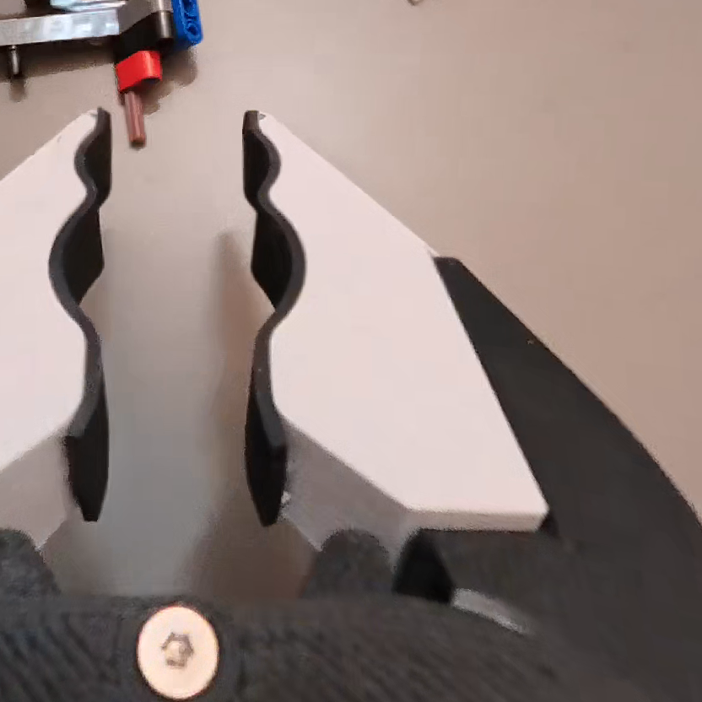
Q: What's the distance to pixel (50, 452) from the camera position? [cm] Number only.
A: 6.8
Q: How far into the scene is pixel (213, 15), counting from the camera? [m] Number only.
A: 0.187
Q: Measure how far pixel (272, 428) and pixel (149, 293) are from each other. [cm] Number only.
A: 11.1
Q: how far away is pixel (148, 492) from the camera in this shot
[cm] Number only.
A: 17.1
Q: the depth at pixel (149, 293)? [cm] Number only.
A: 17.5
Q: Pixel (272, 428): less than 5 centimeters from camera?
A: no
